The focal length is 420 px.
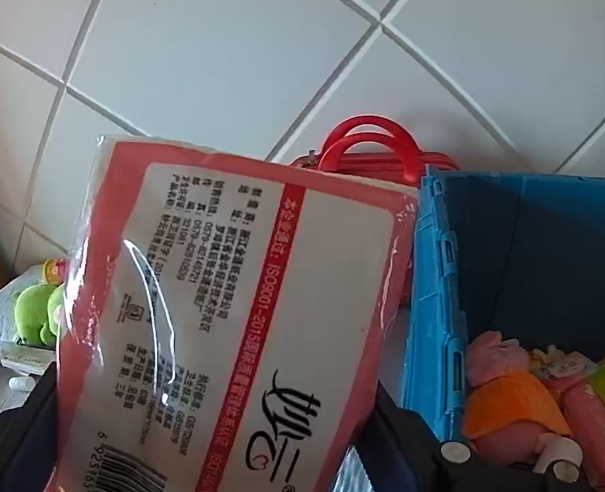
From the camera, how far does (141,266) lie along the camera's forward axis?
0.088 meters

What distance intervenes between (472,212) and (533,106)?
0.332 metres

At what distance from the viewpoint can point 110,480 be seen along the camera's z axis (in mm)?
80

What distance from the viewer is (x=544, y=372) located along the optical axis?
0.474m

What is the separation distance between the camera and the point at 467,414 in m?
0.375

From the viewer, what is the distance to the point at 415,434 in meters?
0.084

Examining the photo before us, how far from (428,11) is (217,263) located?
2.148 feet

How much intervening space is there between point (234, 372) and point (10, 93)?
938 millimetres

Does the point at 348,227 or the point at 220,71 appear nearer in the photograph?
the point at 348,227

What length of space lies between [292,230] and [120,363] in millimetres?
48

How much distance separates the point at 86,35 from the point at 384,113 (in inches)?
21.75

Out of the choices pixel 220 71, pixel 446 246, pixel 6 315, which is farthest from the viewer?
pixel 6 315

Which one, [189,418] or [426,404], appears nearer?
[189,418]

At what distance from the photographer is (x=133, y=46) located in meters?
0.650

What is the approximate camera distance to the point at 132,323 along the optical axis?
86mm

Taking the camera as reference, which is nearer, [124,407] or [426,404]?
[124,407]

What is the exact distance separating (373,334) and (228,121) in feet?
2.297

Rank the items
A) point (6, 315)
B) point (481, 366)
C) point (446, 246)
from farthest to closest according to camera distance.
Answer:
point (6, 315)
point (481, 366)
point (446, 246)

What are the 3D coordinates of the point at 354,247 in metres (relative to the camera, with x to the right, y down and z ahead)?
(0.011, 0.000, 0.086)

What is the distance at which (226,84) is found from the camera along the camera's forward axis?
2.250 ft

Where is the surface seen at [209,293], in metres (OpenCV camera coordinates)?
(-0.019, 0.010, 0.086)

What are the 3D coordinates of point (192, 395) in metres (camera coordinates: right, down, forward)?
(-0.022, 0.031, 0.083)

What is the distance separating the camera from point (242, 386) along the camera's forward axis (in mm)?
82
